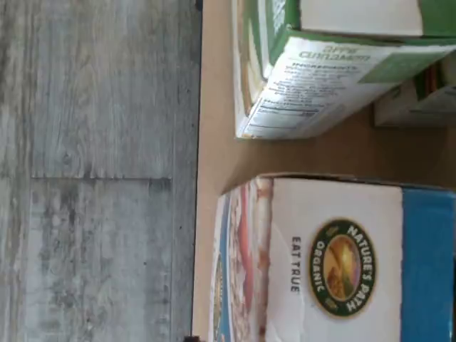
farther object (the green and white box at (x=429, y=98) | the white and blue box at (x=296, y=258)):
The green and white box.
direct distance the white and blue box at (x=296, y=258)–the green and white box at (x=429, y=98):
17.9cm.
